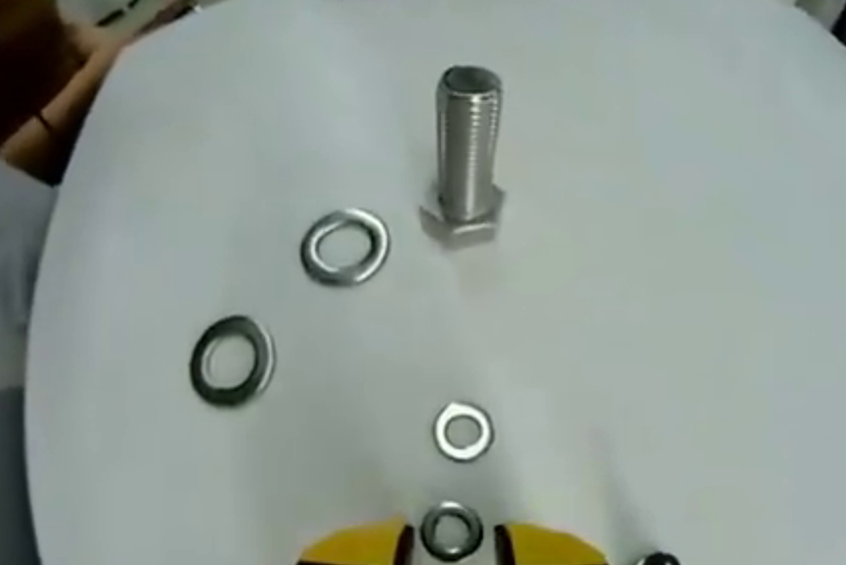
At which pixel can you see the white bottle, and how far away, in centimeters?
white bottle not visible
Find a large bolt. Give the pixel, then the depth in centimeters.
465,144, 12.0 cm
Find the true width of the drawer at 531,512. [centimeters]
drawer not visible
Can I get the width of the small washer at 461,430 in centimeters?
1.9 cm
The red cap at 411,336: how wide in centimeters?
no red cap in view
